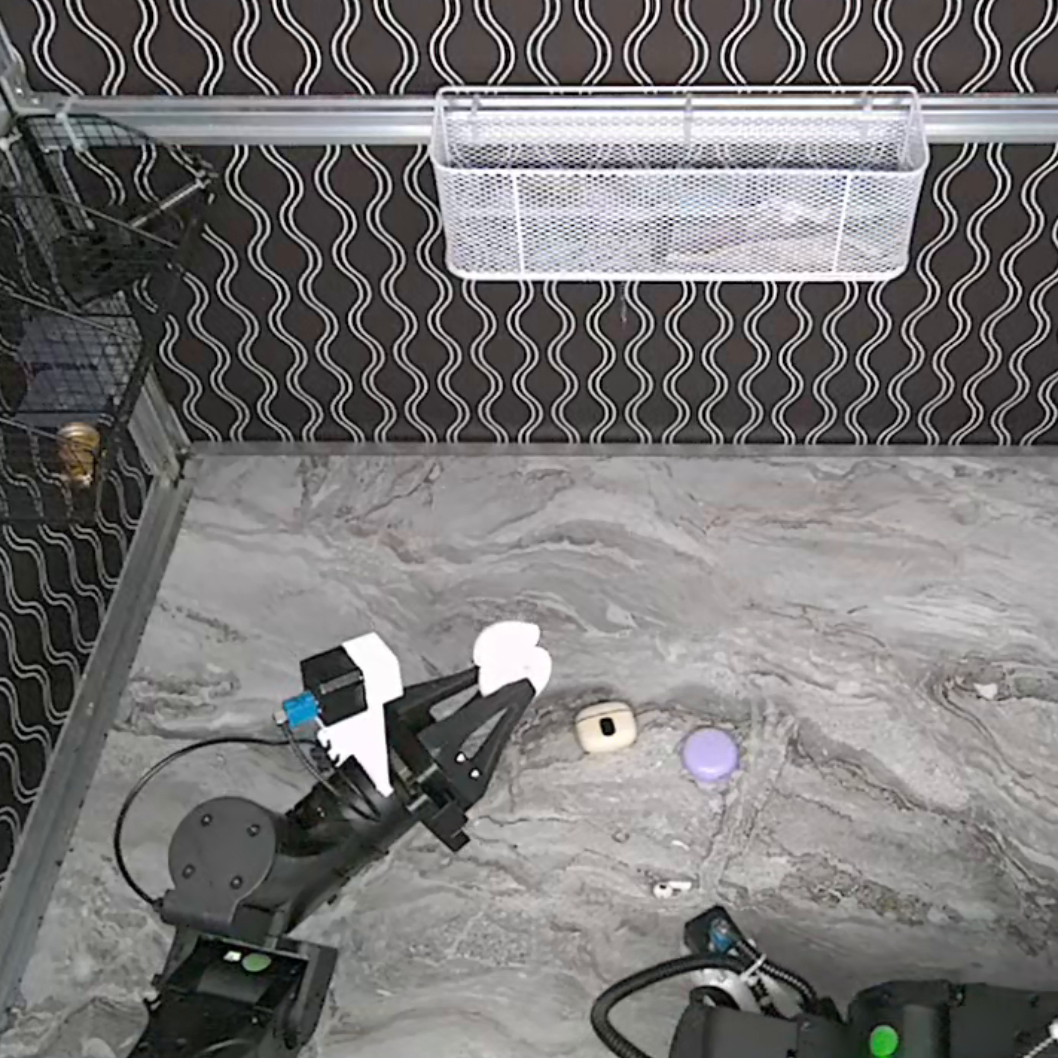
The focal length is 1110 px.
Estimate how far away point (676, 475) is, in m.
1.211
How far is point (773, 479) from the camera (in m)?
1.202
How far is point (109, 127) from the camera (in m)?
0.931
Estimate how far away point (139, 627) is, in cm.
109.4
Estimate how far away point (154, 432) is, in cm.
122.3
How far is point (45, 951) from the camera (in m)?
0.896
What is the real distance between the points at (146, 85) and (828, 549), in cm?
75.5
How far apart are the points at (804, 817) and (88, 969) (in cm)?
59.3
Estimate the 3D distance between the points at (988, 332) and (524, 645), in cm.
69.1
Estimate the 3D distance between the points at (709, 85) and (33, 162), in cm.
57.8
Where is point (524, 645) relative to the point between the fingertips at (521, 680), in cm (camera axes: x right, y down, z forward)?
0.2, -2.3, -0.4
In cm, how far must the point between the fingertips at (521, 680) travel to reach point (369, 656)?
11.8
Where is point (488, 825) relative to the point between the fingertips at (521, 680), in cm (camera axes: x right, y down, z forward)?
-5.6, 15.0, 25.5
